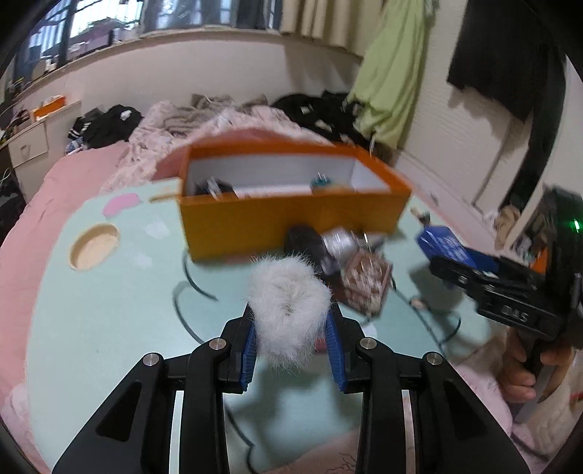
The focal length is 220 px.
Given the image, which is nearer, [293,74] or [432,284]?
[432,284]

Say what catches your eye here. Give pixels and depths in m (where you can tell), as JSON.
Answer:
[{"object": "white fluffy hair tie", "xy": [289, 306]}, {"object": "black pouch", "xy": [310, 248], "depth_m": 0.177}, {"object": "mint-green table", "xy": [109, 310], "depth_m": 0.143}, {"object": "brown patterned card box", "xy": [367, 279], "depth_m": 0.186}, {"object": "open orange box", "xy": [292, 215], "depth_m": 0.191}]

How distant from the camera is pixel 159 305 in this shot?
0.526ft

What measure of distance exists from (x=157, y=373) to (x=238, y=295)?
125 mm

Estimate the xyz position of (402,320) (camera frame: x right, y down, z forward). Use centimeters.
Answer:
(10.4, 7.0, 18.1)

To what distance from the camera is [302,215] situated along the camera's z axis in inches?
7.62

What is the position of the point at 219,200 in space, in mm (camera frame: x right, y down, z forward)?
(-53, -33, 160)

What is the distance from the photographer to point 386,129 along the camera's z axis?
930 mm

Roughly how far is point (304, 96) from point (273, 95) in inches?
7.68

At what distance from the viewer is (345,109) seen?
107.5cm

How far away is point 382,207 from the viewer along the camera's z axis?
218 mm

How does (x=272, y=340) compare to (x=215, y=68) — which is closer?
(x=272, y=340)

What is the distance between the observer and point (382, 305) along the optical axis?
7.53 inches

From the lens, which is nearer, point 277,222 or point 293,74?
point 277,222

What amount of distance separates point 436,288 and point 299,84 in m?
1.39

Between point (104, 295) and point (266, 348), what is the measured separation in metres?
0.17

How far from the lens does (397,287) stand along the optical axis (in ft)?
0.69

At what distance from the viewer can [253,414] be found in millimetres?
115
